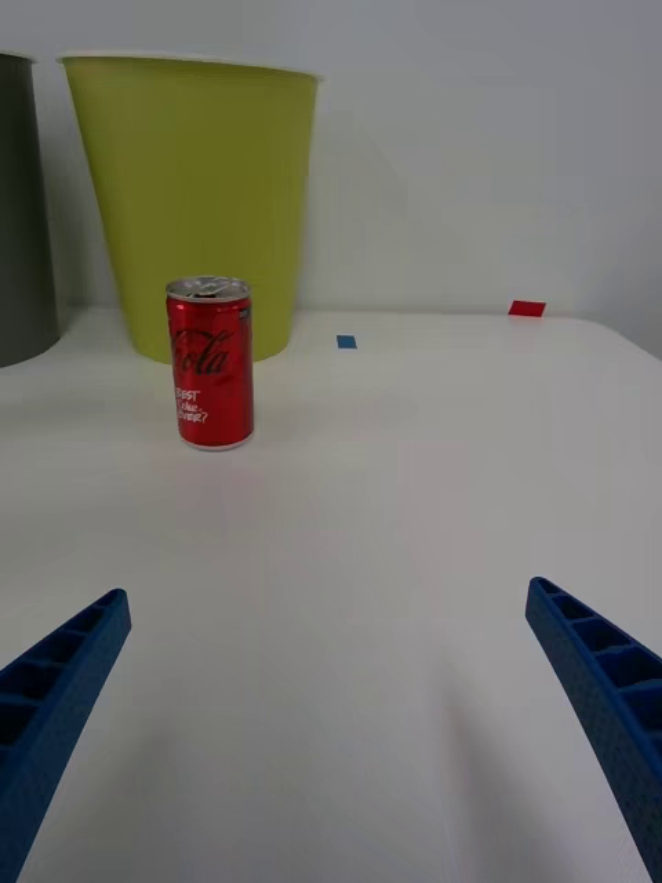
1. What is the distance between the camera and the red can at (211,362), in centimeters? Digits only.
33.1
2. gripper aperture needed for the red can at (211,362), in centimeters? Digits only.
5.1
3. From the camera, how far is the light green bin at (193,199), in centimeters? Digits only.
40.8
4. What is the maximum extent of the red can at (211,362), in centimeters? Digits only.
11.0
